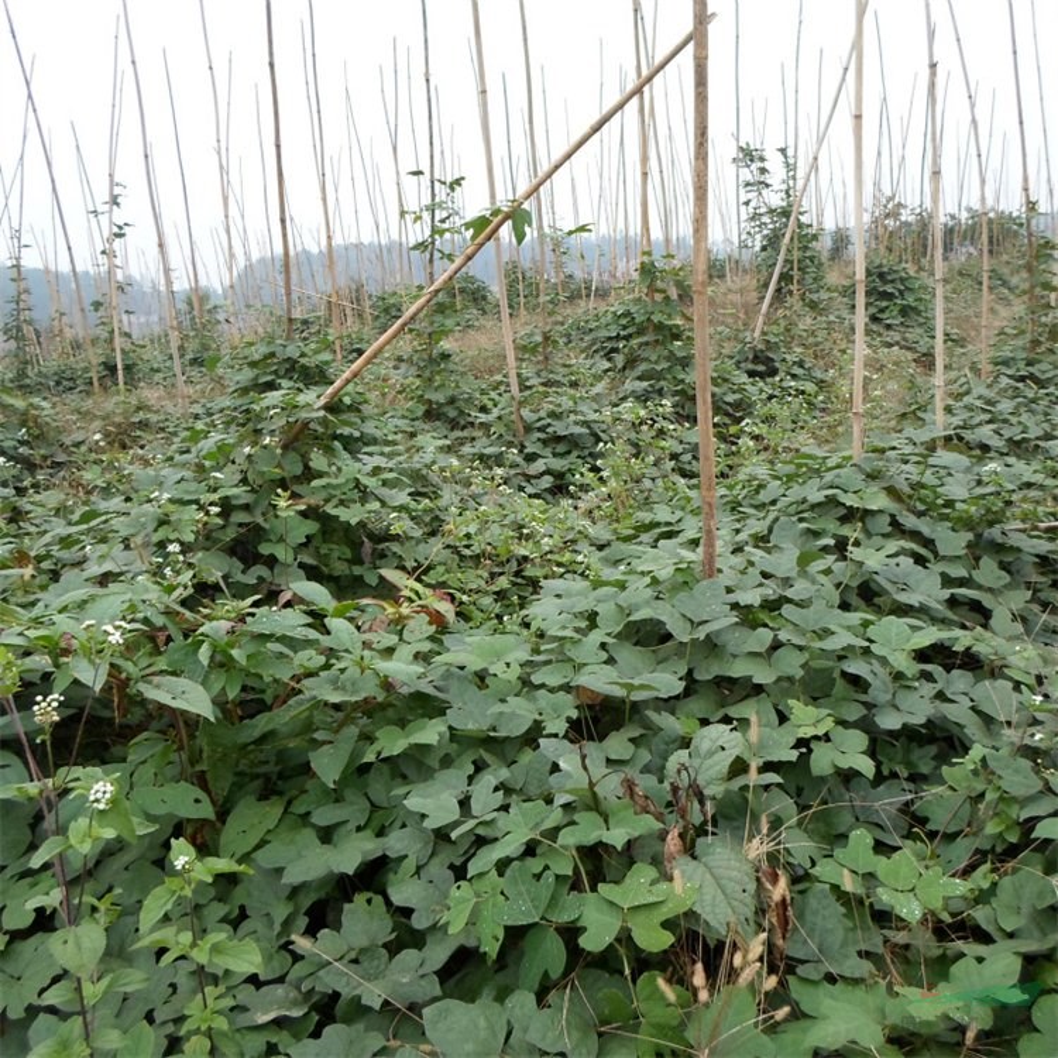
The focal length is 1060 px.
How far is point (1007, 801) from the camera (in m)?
2.318
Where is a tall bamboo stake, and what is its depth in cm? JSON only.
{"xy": [480, 241], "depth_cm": 343.4}
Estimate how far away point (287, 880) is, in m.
2.299
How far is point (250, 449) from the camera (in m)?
3.508
